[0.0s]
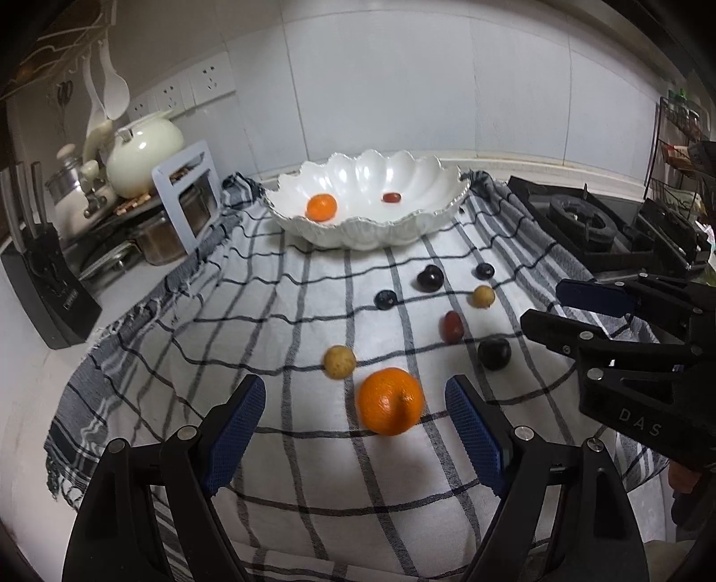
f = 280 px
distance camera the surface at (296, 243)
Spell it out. Thirty-seven centimetres.
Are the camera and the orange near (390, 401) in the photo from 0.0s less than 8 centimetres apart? No.
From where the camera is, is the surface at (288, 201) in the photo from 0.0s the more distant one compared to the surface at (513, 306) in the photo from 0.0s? Yes.
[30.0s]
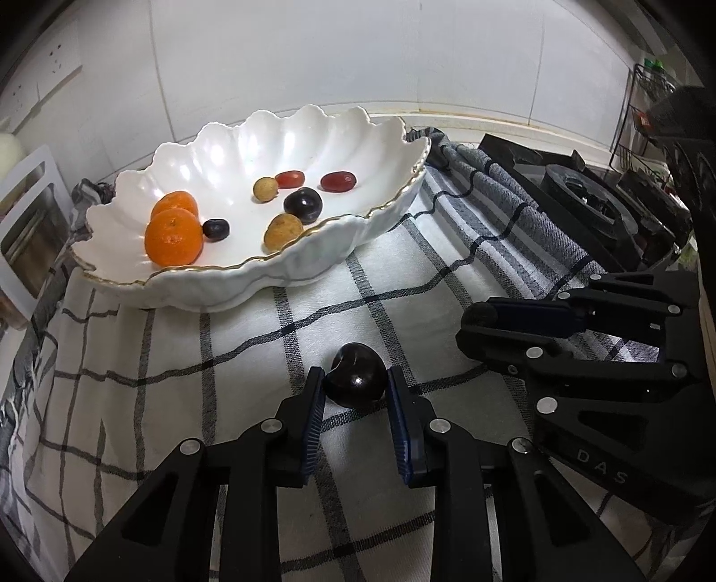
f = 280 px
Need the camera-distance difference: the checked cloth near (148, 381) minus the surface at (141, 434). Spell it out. Two centimetres.
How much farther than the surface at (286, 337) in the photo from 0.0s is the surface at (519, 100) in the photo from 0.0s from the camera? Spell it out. Eleven centimetres.
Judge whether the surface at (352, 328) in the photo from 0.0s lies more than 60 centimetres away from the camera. No.
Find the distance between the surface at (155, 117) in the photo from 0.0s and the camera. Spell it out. Twenty-eight centimetres.
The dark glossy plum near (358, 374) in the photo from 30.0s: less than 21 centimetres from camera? Yes.
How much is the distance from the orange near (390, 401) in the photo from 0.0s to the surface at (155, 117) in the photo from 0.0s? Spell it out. Fifty-two centimetres.
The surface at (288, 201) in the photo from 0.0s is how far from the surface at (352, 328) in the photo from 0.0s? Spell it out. Twenty-four centimetres.
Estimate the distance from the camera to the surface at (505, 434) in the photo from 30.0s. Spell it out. Eleven centimetres.
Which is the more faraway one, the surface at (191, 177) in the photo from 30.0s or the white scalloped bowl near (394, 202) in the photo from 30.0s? The surface at (191, 177) in the photo from 30.0s.
